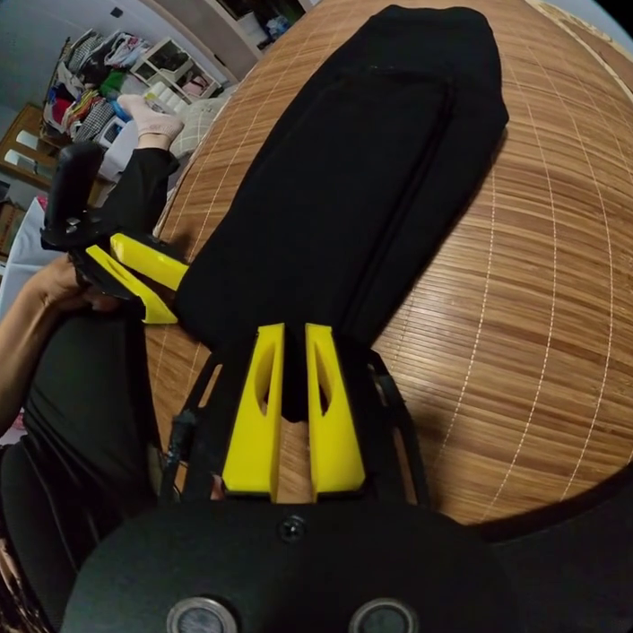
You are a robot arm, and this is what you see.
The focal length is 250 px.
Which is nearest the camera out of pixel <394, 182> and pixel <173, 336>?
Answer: pixel <394, 182>
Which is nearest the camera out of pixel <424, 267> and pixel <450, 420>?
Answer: pixel <450, 420>
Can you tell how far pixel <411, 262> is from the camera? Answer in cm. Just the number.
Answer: 19.5
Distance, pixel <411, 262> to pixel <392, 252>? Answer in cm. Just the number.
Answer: 1.7
